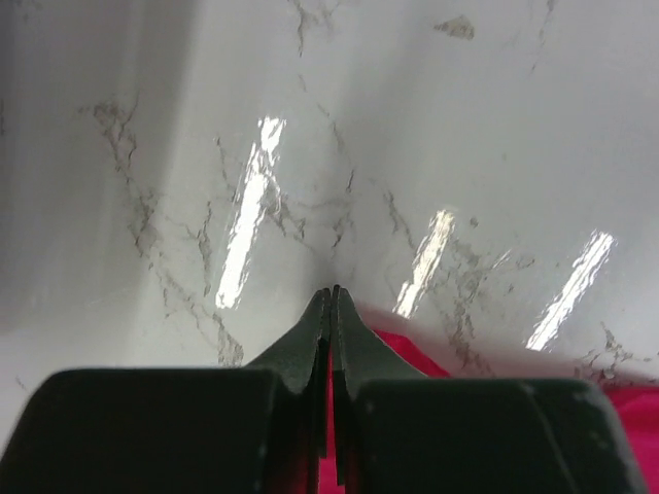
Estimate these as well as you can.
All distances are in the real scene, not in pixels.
I'd like to know the distance between the spot at (292, 453) and the spot at (400, 169). Round it. Write numbers in words. Answer: ten centimetres
What is the distance between the spot at (508, 305) and the spot at (624, 334), measured point to point? Round it. Write numbers in words. Answer: five centimetres
Which object has the greater depth, the spot at (508, 305) or the spot at (392, 83)? Answer: the spot at (508, 305)
Checking: how far is the spot at (30, 142) from my camera right now? Round it. Write numbers in words. Answer: fourteen centimetres
How much distance separates the camera from the spot at (619, 36)? Round it. Write numbers in words. Answer: twelve centimetres
Is the spot at (624, 334) nearer to the point the photo was taken from than the spot at (292, 453)? Answer: no
